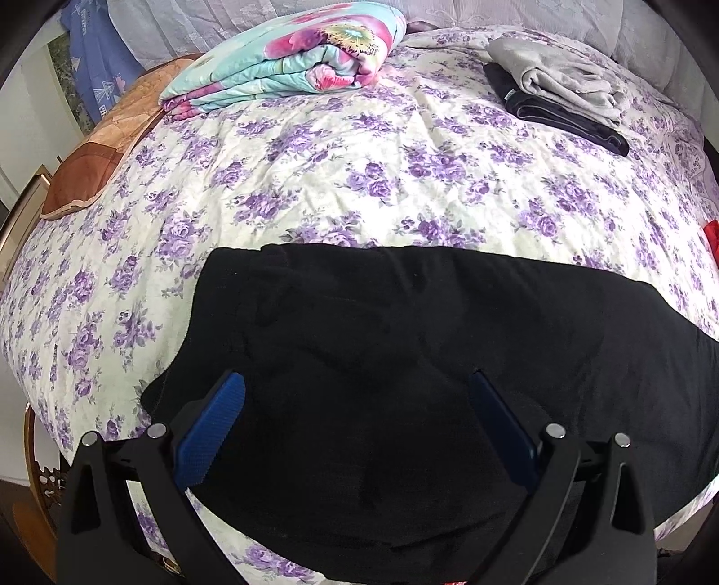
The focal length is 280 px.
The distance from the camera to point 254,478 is 103 mm.
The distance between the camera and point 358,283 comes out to 140 mm.
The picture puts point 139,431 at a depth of 134 mm.
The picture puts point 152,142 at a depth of 343 mm.
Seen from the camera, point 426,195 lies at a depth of 223 mm.
